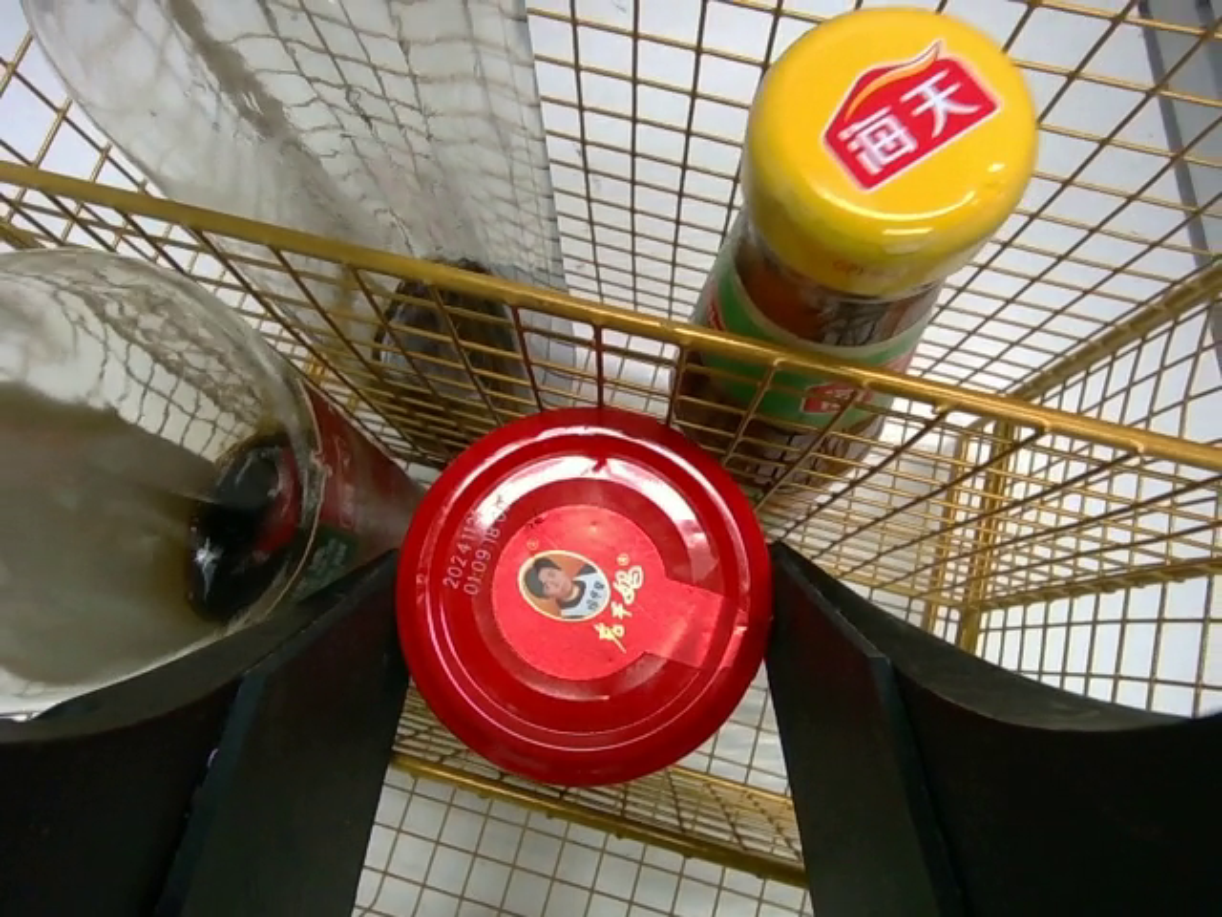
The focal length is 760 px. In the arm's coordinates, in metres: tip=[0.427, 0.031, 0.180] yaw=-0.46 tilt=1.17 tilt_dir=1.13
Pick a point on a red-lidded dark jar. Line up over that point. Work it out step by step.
Red-lidded dark jar: pixel (587, 577)
Going straight down, the gripper lands at: (588, 561)
Error right in the image ~ 0.002 m
Error up in the image ~ -0.006 m
Image right, in the arm's axes = (cos(yaw), sin(yaw)) = (cos(-0.46), sin(-0.46)) = (0.896, -0.444)
Image up, in the arm's axes = (-sin(yaw), cos(yaw)) = (0.444, 0.896)
Move = error right * image right + error up * image up = 0.002 * (0.896, -0.444) + (-0.006) * (0.444, 0.896) = (-0.001, -0.006) m
Target = tip + move = (0.427, 0.031) + (-0.001, -0.006) = (0.426, 0.025) m
Length of the move = sqrt((-0.001)**2 + (-0.006)**2) = 0.006 m
Lined up to begin with (within 0.02 m)? 0.006 < 0.02, so yes
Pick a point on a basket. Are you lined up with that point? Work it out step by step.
Basket: pixel (1054, 421)
Going straight down, the gripper lands at: (588, 561)
Error right in the image ~ 0.070 m
Error up in the image ~ 0.012 m
Image right, in the arm's axes = (cos(yaw), sin(yaw)) = (cos(-0.46), sin(-0.46)) = (0.896, -0.444)
Image up, in the arm's axes = (-sin(yaw), cos(yaw)) = (0.444, 0.896)
Move = error right * image right + error up * image up = 0.070 * (0.896, -0.444) + 0.012 * (0.444, 0.896) = (0.068, -0.020) m
Target = tip + move = (0.427, 0.031) + (0.068, -0.020) = (0.495, 0.011) m
Length of the move = sqrt(0.068**2 + (-0.020)**2) = 0.071 m
Lined up (within 0.02 m)? 0.071 >= 0.02, so no
